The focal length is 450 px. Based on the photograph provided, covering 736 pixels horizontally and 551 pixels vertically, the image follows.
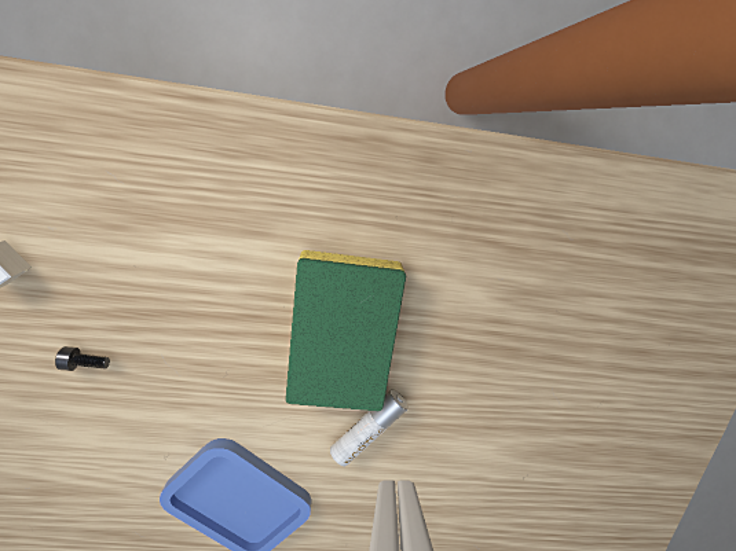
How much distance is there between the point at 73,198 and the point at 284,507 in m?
0.264

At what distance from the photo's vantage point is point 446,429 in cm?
33.6

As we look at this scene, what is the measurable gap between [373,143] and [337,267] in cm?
7.6

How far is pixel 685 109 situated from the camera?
3.471 ft

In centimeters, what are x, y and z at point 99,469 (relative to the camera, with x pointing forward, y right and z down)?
(33.3, -19.8, 14.4)

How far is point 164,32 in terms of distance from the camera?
0.969 metres

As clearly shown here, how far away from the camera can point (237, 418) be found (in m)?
0.325

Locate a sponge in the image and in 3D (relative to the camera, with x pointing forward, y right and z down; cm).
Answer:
(343,330), at (27.9, -1.5, 3.5)

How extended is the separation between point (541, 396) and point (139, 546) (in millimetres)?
340

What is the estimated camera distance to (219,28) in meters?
0.970

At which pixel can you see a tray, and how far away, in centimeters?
[235,499], 34.5 centimeters

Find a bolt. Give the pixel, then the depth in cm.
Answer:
(76, 359), 29.2 cm

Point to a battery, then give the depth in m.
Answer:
(368, 429), 0.312 m

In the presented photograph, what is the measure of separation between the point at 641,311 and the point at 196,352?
0.312 meters

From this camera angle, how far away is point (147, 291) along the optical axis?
0.956ft

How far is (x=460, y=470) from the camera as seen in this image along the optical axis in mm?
350

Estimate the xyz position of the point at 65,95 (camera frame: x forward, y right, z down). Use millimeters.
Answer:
(254, -163, -97)

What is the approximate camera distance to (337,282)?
26.9 cm
